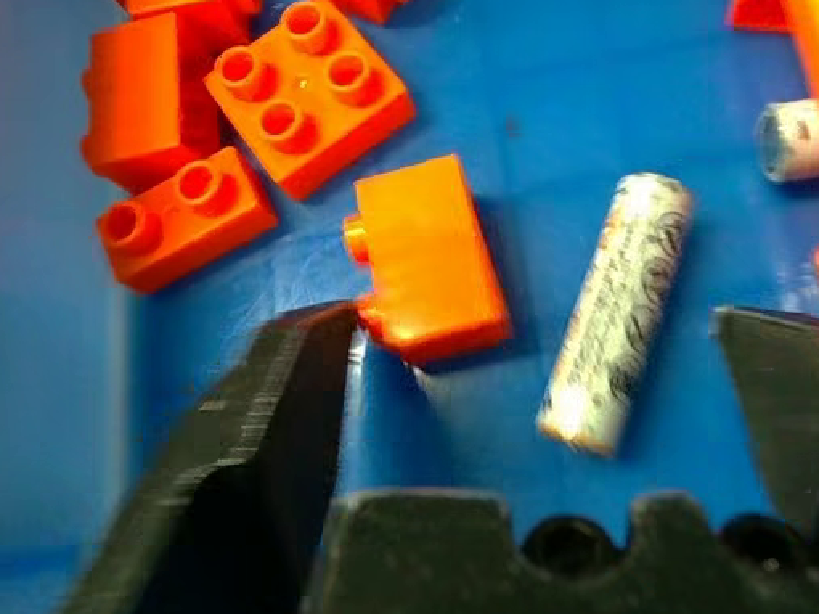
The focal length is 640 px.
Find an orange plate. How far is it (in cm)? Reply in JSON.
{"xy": [435, 306], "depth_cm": 10.3}
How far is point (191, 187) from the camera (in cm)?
11.6
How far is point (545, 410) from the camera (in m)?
0.103
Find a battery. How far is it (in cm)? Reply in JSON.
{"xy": [619, 312], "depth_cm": 10.3}
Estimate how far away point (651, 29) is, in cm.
12.8
